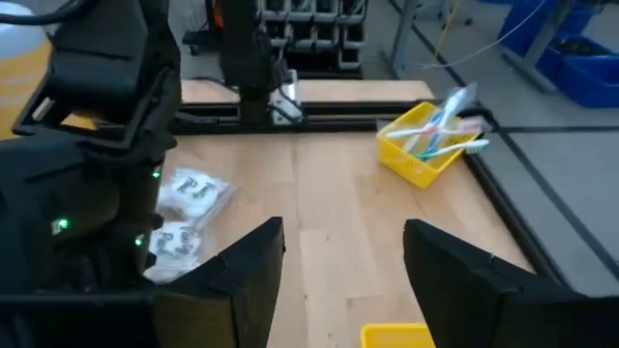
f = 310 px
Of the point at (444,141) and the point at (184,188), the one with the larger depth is the point at (444,141).
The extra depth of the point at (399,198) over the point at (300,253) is 2.9 inches.
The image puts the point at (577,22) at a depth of 105.0 inches.
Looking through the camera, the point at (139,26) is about 7.9 inches away.
